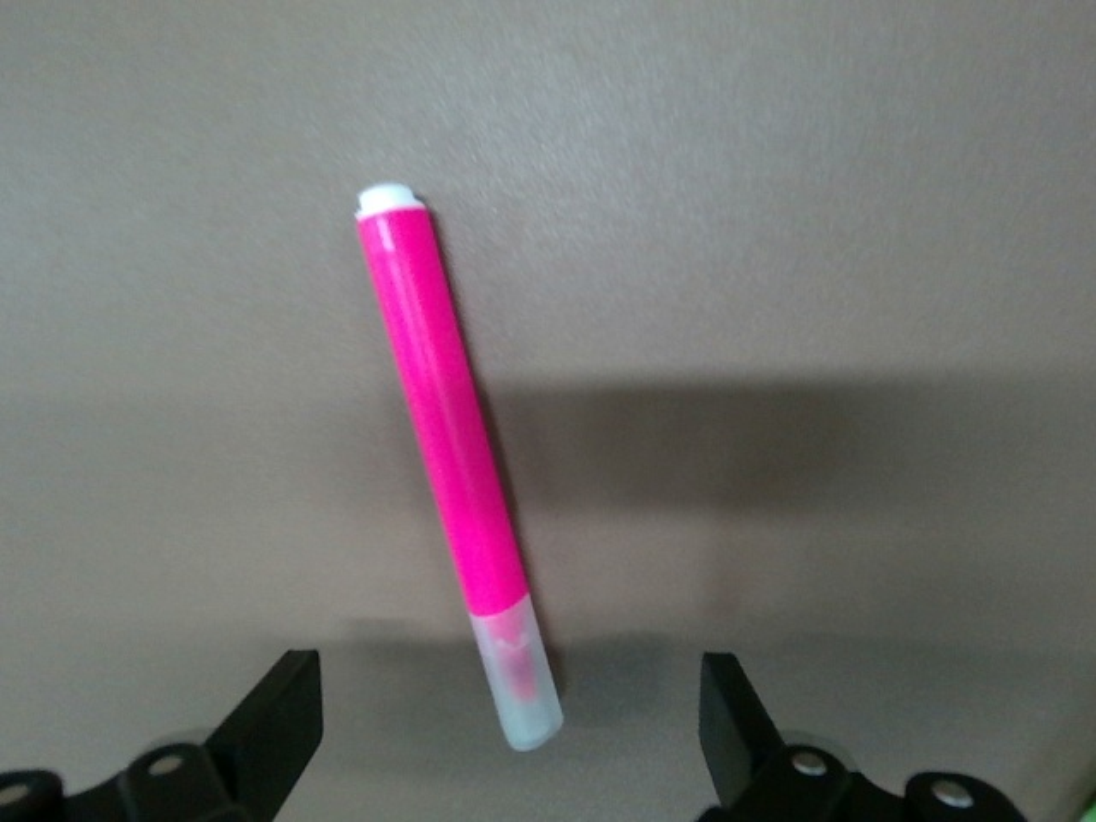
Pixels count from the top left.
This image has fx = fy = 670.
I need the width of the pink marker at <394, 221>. Somewhere near 1.5 cm.
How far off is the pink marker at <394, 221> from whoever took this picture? It's about 13.7 cm away.
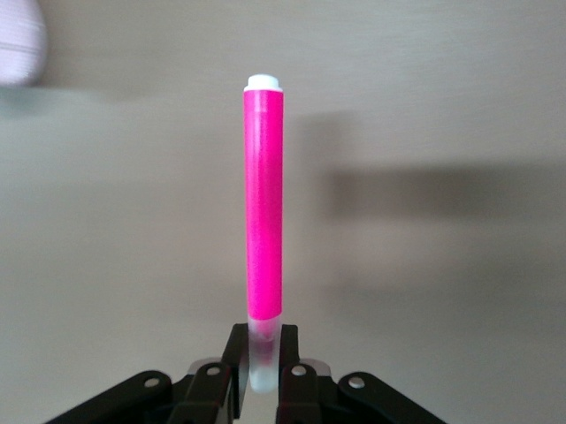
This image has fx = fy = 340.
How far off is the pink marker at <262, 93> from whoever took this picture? It's about 11.5 cm away.
